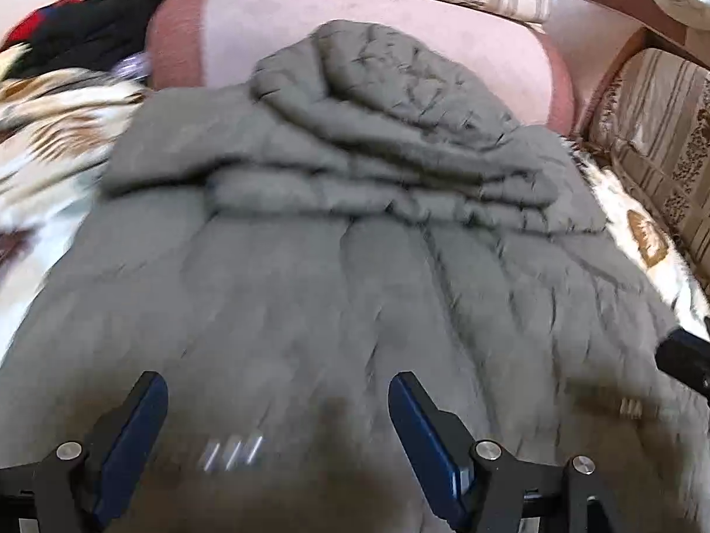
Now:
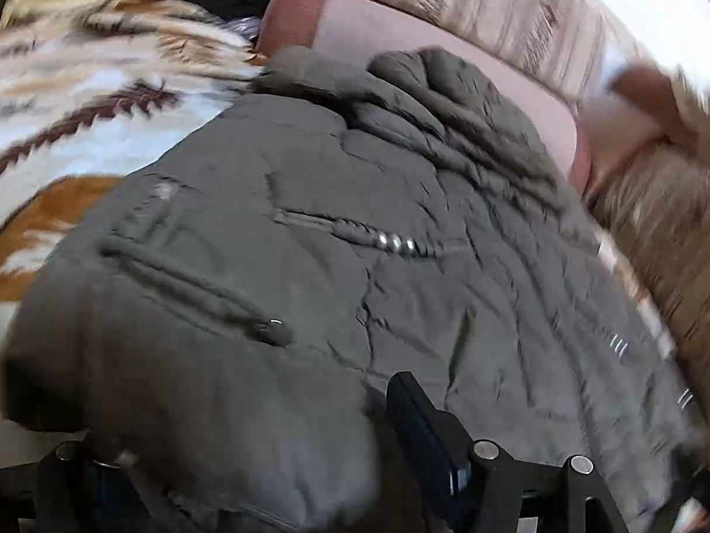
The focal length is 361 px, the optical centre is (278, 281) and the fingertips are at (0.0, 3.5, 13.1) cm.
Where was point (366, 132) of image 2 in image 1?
[226, 219]
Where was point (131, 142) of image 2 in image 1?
out of view
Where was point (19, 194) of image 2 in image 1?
out of view
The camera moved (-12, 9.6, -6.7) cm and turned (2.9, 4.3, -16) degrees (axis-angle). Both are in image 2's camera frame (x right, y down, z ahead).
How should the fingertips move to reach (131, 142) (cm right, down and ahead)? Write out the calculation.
Match in image 1: out of view, so can't triangulate
Depth ≈ 23.5 cm
Right of the camera ≈ -10.8 cm
Down from the camera ≈ -10.1 cm
From the fingertips = (right, down, depth) − fingertips = (-10.8, -10.1, 23.5) − (0.0, 3.5, 13.1) = (-10.8, -13.6, 10.4) cm
Between the fingers? no
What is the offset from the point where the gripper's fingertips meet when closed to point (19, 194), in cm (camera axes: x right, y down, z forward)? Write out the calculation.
Match in image 1: out of view, so can't triangulate
Depth ≈ 16.5 cm
Right of the camera ≈ -15.0 cm
Down from the camera ≈ -5.0 cm
From the fingertips = (right, down, depth) − fingertips = (-15.0, -5.0, 16.5) − (0.0, 3.5, 13.1) = (-15.0, -8.5, 3.4) cm
Between the fingers? no
